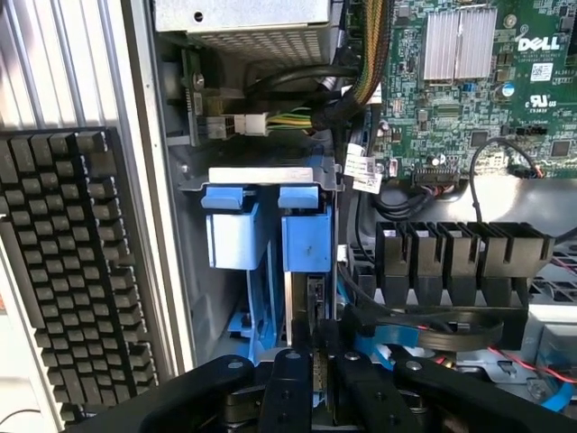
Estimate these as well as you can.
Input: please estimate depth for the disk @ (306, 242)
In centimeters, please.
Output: 15.8
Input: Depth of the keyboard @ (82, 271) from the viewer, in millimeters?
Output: 333
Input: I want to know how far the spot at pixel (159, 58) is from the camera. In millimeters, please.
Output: 134
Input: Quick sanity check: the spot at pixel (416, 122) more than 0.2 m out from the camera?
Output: yes
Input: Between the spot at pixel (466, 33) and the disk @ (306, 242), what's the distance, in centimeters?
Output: 19.2
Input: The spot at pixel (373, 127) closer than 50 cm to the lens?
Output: yes
